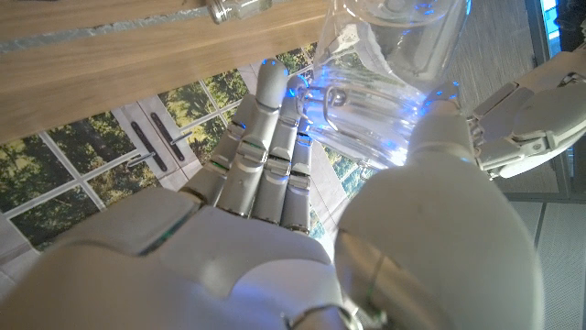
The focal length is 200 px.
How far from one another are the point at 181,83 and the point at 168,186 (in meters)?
0.248

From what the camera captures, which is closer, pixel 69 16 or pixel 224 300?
pixel 224 300

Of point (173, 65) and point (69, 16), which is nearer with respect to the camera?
point (69, 16)

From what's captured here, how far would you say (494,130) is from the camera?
0.742ft

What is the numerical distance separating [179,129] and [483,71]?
1.936 m

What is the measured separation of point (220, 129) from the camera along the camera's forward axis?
0.592 metres

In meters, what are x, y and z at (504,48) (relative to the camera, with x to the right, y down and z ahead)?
(1.411, -0.780, 1.394)

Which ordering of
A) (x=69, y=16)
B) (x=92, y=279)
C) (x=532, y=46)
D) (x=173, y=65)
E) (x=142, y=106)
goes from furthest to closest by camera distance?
(x=532, y=46) → (x=142, y=106) → (x=173, y=65) → (x=69, y=16) → (x=92, y=279)

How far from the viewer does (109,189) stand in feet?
1.524

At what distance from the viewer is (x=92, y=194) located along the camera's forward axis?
451mm

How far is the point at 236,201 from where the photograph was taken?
0.088m

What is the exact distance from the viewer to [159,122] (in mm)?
518

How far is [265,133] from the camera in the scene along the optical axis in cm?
10.1

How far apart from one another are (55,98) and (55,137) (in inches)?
5.33

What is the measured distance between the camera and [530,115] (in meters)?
0.196

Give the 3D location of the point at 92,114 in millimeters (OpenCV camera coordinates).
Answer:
(-444, -117, 445)

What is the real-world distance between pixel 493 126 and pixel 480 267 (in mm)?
265
